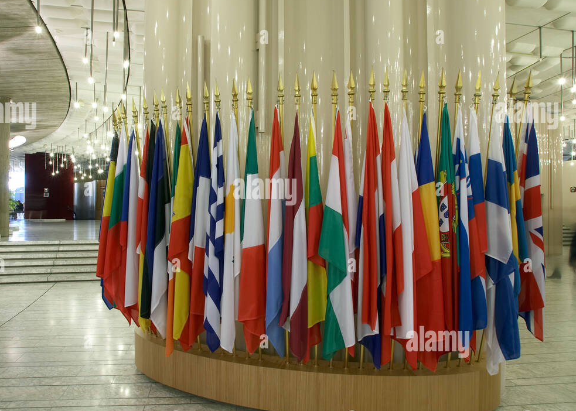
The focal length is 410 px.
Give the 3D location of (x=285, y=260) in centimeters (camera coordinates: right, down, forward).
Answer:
(-2, 38, 286)

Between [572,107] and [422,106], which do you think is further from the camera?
[572,107]

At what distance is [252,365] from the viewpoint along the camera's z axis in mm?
2987

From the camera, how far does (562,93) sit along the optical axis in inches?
474

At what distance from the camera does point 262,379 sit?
116 inches

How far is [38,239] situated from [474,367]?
10657mm

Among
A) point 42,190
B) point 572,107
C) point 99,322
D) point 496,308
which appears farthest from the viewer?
point 42,190

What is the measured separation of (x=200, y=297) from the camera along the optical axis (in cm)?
304

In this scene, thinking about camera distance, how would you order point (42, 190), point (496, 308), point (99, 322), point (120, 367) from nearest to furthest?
point (496, 308), point (120, 367), point (99, 322), point (42, 190)

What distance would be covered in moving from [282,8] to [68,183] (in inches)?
1009

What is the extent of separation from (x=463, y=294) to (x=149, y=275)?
89.1 inches

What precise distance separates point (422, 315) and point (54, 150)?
89.0 feet

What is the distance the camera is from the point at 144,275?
3179 mm

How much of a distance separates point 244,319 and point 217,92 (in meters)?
1.68

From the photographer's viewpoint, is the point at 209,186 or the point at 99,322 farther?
the point at 99,322

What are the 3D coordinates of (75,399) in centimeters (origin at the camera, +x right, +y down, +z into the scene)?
(-163, 149, 306)

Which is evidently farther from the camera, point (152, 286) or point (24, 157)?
point (24, 157)

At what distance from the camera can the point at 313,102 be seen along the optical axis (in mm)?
2915

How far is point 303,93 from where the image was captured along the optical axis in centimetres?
323

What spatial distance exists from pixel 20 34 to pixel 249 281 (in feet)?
23.0

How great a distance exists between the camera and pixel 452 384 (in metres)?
2.88

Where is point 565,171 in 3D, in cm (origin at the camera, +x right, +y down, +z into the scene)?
(1050, -128, 1645)

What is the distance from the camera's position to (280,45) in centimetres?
316
